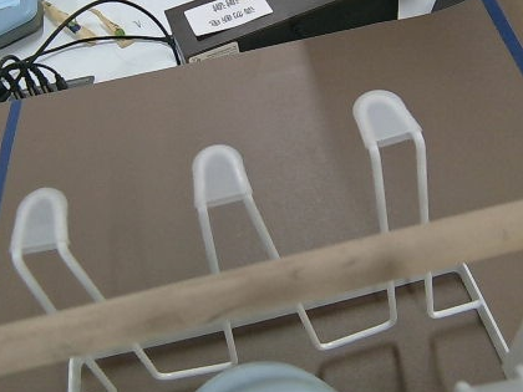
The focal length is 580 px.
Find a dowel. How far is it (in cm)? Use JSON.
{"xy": [238, 294], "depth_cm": 15.7}
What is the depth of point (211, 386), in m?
0.190
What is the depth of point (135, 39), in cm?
68.4
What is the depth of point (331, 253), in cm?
16.0
